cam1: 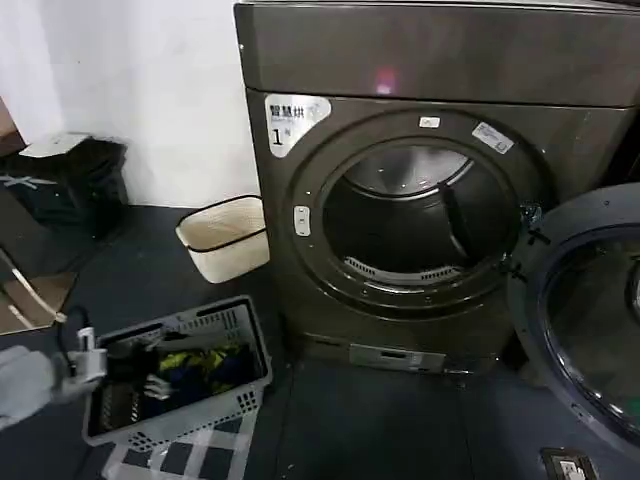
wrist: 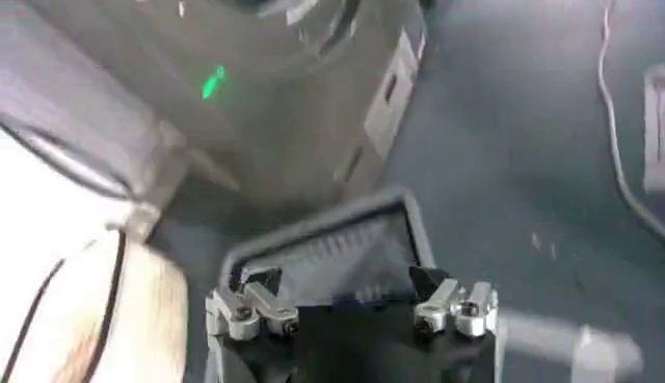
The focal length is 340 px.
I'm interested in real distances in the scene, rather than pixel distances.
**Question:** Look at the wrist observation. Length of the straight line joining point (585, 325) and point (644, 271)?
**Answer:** about 3.4 in

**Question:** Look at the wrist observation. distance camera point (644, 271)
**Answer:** about 14.1 in

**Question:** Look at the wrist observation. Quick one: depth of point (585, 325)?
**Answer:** about 14.0 in

